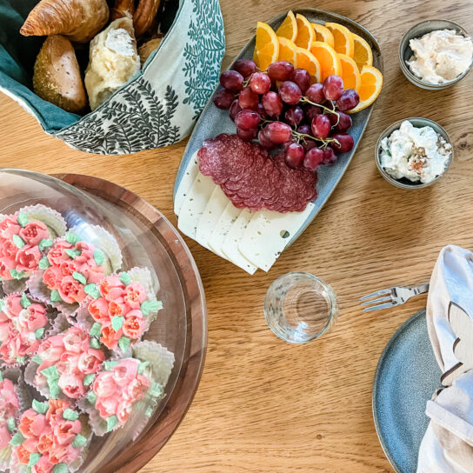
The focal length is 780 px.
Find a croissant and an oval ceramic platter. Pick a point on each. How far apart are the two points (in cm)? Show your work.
Croissant: at (69, 11), depth ≈ 93.0 cm
Oval ceramic platter: at (244, 225), depth ≈ 102.4 cm
Offset across the image ≈ 32.8 cm
Depth offset = 102.4 − 93.0 = 9.4 cm
Distance = √(offset across the image² + depth offset²) = √(32.8² + 9.4²) = 34.1 cm
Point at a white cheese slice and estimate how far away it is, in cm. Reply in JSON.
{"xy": [270, 235], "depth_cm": 101.2}
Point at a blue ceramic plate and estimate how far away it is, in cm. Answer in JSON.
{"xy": [226, 125], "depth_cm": 105.6}
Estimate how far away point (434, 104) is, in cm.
103.4
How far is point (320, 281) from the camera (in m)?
1.028
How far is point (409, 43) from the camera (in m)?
1.017
